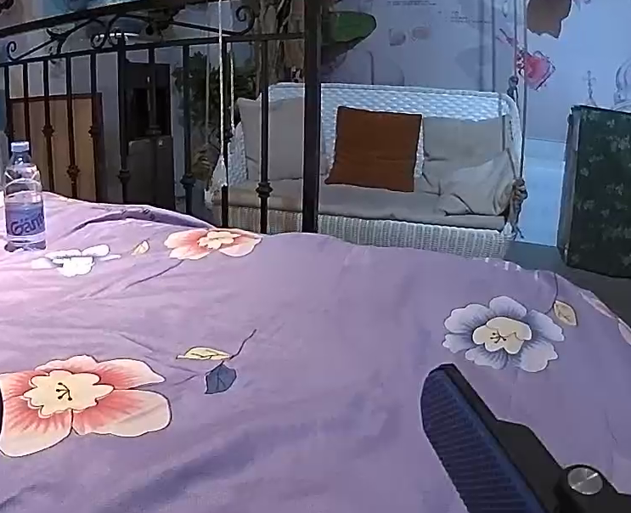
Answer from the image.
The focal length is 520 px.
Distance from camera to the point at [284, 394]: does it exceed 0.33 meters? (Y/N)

Y

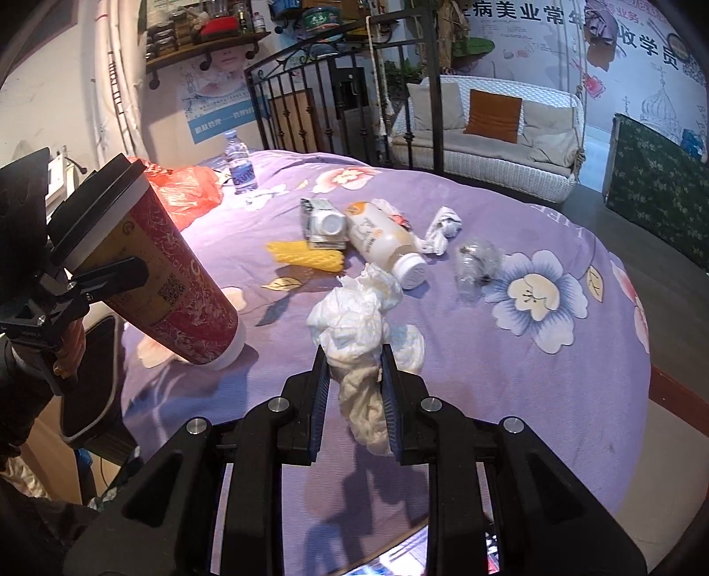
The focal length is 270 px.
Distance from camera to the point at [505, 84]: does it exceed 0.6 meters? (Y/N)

Y

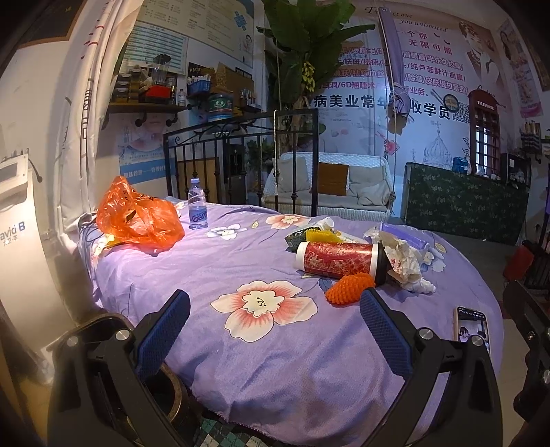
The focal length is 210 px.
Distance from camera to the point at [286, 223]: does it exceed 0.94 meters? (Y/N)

N

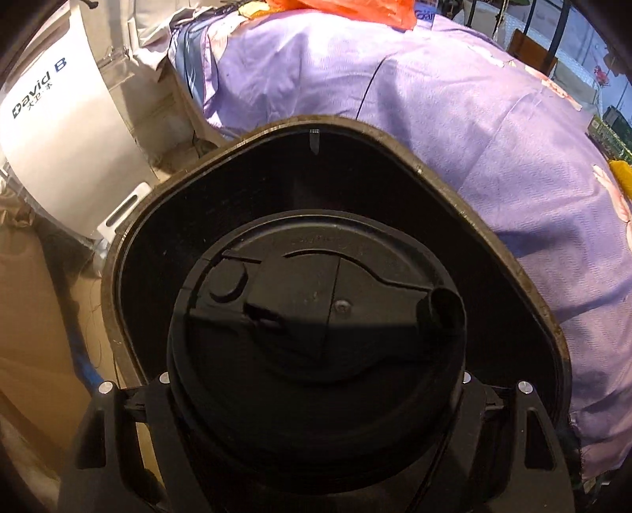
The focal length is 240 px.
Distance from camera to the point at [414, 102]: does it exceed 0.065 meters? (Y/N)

Y

